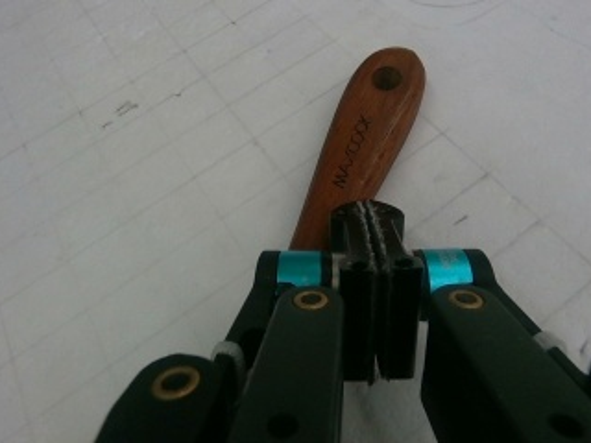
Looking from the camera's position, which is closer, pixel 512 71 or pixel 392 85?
pixel 392 85

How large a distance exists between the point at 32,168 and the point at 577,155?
0.181m

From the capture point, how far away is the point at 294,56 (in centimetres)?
15.0

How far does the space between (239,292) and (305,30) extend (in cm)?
10.5

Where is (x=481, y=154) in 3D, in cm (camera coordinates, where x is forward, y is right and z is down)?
(11.6, 5.6, -2.0)

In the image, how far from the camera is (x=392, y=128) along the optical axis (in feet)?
0.335

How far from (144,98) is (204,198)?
0.181ft

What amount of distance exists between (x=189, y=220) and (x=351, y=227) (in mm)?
61

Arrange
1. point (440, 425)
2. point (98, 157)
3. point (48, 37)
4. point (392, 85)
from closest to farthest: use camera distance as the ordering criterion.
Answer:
1. point (440, 425)
2. point (392, 85)
3. point (98, 157)
4. point (48, 37)

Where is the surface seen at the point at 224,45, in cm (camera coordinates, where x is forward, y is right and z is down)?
(16.1, -2.8, -7.0)

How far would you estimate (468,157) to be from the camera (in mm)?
117

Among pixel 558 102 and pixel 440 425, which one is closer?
pixel 440 425

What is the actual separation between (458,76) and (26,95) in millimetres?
170

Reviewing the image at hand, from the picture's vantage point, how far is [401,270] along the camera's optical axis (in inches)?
2.74

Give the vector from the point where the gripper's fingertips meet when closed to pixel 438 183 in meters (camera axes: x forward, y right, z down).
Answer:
(0.003, 0.026, -0.017)

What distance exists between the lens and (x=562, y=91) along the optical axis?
120mm

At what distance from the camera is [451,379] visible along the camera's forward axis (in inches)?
2.35

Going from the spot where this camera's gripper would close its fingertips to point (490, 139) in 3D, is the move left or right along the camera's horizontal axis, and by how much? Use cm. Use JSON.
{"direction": "right", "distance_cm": 4.3}

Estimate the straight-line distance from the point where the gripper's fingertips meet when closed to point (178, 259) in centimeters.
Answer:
5.2

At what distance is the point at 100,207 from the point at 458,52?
0.133m

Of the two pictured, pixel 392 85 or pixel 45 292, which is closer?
pixel 392 85

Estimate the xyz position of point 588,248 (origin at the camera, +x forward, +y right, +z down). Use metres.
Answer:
(0.098, 0.076, 0.007)

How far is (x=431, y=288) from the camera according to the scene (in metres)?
0.074

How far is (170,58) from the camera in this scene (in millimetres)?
164

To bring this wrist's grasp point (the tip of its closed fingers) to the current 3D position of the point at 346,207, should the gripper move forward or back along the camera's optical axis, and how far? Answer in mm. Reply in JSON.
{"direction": "back", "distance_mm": 19}

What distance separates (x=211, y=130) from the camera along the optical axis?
14.2 cm

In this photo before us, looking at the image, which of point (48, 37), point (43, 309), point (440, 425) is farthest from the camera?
point (48, 37)
